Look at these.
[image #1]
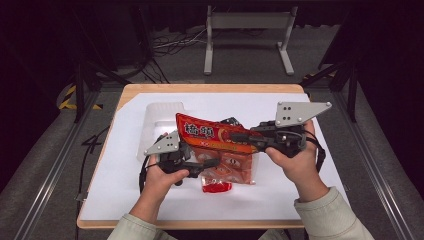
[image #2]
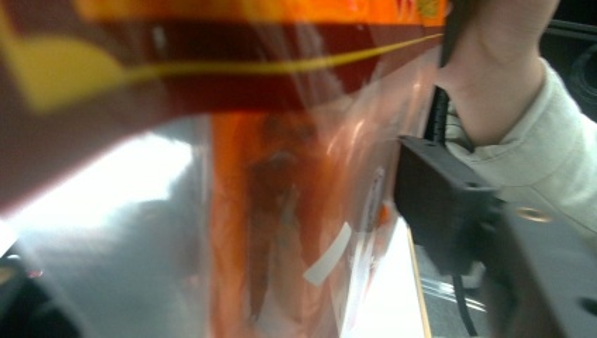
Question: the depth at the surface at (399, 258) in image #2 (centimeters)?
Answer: 36.7 cm.

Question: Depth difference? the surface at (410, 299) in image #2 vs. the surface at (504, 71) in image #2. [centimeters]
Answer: 9.2 cm.

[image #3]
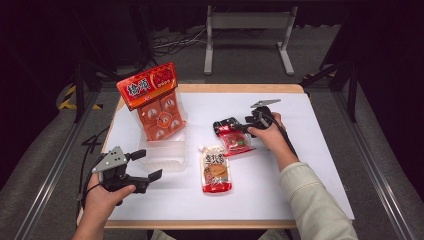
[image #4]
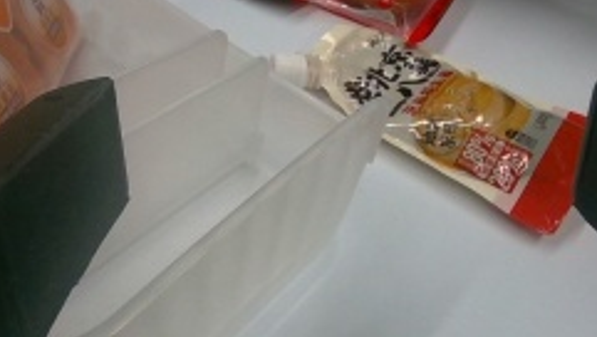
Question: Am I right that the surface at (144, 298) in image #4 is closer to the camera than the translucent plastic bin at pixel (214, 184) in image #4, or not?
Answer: Yes.

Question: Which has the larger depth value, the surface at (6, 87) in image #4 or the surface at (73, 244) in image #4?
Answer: The surface at (6, 87) in image #4.

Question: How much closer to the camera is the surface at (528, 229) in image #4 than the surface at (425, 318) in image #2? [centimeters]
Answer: 3.9 cm.

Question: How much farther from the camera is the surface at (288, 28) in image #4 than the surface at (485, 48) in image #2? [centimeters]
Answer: 13.3 cm.

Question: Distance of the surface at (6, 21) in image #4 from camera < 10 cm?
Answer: No.

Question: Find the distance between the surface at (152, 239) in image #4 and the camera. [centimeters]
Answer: 22.5 cm.

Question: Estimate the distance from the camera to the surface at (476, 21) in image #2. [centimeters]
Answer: 19.5 cm.

